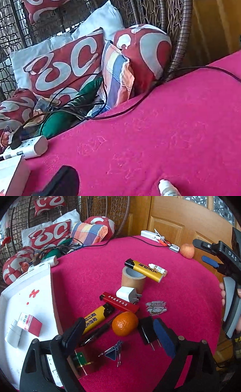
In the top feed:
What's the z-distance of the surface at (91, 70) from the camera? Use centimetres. It's 88.7cm away.
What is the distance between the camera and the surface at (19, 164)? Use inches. Roughly 15.8in.
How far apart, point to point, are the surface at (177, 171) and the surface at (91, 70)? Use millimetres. That's roughly 679mm.
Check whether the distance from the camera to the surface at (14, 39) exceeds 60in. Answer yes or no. No
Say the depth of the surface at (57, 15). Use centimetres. It's roughly 106.0cm from the lens.
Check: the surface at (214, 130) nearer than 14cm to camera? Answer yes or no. No
